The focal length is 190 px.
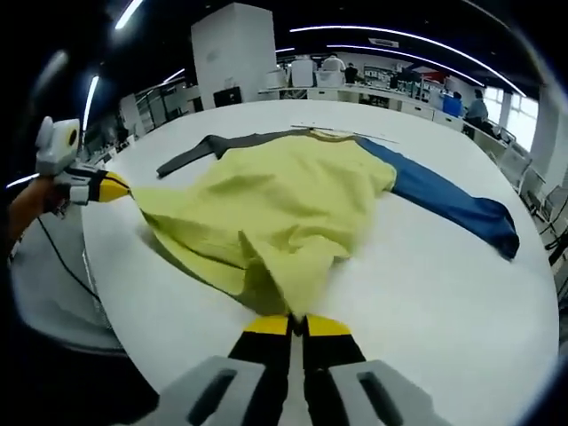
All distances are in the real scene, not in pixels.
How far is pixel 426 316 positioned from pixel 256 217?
19.0 cm

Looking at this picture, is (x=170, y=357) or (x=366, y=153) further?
(x=366, y=153)

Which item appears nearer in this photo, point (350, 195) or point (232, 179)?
point (350, 195)

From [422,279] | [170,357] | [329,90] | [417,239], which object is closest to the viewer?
[170,357]

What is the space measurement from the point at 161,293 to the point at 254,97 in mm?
2977

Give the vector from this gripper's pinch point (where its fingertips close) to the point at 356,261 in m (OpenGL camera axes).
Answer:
(0.046, 0.024, -0.034)

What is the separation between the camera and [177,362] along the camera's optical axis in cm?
9.9

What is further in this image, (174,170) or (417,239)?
(174,170)

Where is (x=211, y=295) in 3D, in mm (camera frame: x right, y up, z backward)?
(-71, -61, -145)

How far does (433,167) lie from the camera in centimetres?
28.9

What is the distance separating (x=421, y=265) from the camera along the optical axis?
14.9 cm

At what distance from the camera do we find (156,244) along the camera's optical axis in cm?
19.1

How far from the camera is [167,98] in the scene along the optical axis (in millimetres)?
3665

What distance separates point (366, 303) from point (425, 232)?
0.385ft

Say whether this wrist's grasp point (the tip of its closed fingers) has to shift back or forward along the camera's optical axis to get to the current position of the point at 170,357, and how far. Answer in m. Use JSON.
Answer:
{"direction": "back", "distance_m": 0.026}

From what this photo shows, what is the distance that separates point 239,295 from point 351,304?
0.298ft

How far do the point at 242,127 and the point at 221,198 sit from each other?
420mm

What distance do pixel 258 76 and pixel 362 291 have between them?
3.179 m

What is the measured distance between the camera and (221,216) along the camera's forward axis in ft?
0.636

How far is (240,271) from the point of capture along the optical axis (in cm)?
15.6

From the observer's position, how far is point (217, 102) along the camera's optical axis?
7.014 ft

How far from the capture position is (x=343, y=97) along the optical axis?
1924 mm

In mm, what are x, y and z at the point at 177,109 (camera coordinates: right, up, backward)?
(-3534, 3562, -4036)

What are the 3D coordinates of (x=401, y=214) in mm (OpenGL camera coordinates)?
(131, 15, -200)

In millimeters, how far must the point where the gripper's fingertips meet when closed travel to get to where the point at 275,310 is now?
25

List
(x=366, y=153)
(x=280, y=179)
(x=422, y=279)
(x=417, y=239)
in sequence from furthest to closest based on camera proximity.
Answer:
1. (x=366, y=153)
2. (x=280, y=179)
3. (x=417, y=239)
4. (x=422, y=279)

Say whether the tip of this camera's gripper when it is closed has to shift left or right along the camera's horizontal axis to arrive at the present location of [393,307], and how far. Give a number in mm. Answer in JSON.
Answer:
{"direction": "right", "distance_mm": 70}
